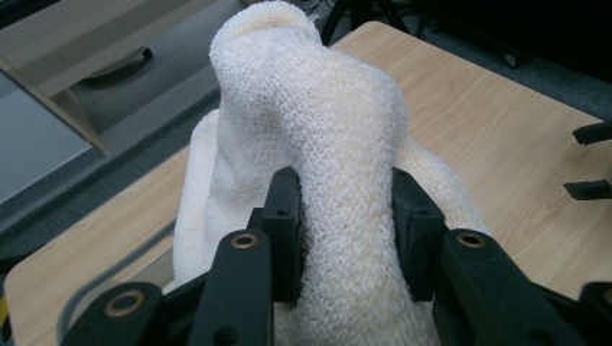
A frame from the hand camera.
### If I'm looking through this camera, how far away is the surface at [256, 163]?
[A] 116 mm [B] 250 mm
A

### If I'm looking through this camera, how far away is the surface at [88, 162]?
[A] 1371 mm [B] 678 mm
A

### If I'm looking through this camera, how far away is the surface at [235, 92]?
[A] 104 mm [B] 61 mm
A

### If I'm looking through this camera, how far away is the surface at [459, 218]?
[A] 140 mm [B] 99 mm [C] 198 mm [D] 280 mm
B

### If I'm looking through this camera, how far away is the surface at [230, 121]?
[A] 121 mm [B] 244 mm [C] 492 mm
A

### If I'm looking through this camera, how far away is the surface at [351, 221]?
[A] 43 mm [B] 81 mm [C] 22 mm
B

